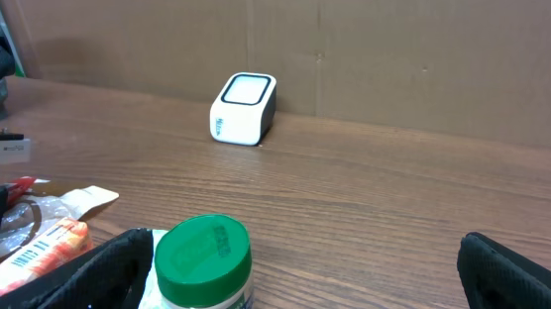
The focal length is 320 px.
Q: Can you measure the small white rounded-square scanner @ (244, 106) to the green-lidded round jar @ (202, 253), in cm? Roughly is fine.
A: 33 centimeters.
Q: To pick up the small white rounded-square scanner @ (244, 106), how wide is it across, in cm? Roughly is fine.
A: 11 centimeters.
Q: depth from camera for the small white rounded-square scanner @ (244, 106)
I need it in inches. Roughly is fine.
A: 21 inches.
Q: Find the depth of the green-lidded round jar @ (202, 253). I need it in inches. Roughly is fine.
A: 9 inches.
